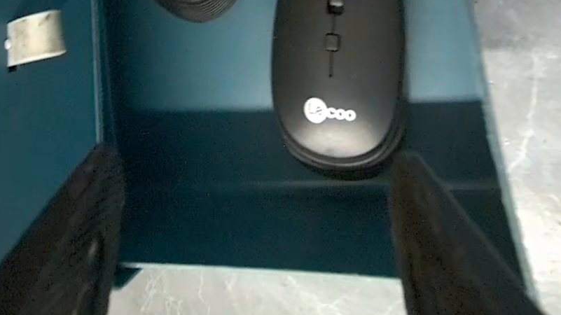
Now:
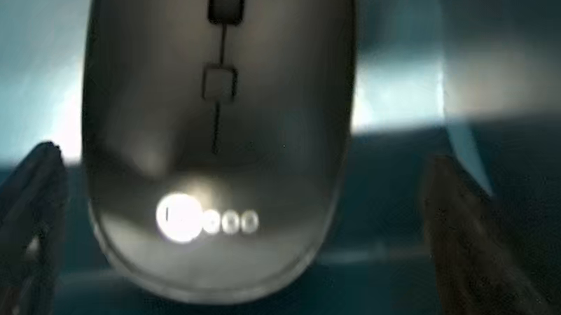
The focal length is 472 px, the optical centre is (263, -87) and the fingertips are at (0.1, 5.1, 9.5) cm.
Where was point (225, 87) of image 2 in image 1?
[335, 44]
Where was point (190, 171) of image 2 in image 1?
[320, 86]
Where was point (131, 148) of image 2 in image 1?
[292, 77]
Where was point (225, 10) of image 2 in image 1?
[335, 7]
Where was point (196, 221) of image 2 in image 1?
[323, 112]
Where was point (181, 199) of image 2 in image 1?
[315, 100]
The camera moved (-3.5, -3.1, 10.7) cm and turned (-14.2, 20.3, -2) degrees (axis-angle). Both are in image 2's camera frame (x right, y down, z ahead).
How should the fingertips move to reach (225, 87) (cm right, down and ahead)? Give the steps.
In image 1: (335, 44)
Lens distortion: small
Without the rotation = (335, 44) rotated by (14.2, -20.3, 2) degrees = (163, -77)
Shift in y = -77 - 87 = -164 px
Pixels from centre = -77 - (-87) = 10 px
Depth = (focal length · move down - pixels from centre · move ahead) / shift = (472 · (-3.1) - 10 · 10.7) / (-164) = (-1463.2 - 107) / (-164) = -1570.2 / (-164) = 9.6 cm
Right of the camera ≈ -0.8 cm
Down from the camera ≈ 3.3 cm
Offset = (right, down, depth) - fingertips = (-0.8, 3.3, 9.6) - (0.1, 5.1, 9.5) = (-0.9, -1.8, 0.1) cm
Would closing now pinch that exact spot? maybe
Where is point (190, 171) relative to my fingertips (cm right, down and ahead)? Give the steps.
In image 1: (320, 86)
Lens distortion: small
Without the rotation = (320, 86) rotated by (14.2, -20.3, 2) degrees = (147, -38)
Shift in y = -38 - 171 = -209 px
Pixels from centre = -38 - (-87) = 49 px
Depth = (focal length · move down - pixels from centre · move ahead) / shift = (472 · (-3.1) - 49 · 10.7) / (-209) = (-1463.2 - 524.3) / (-209) = -1987.5 / (-209) = 9.5 cm
Right of the camera ≈ -1.5 cm
Down from the camera ≈ 4.8 cm
Offset = (right, down, depth) - fingertips = (-1.5, 4.8, 9.5) - (0.1, 5.1, 9.5) = (-1.6, -0.3, 0.0) cm
Would closing now pinch that exact spot? yes
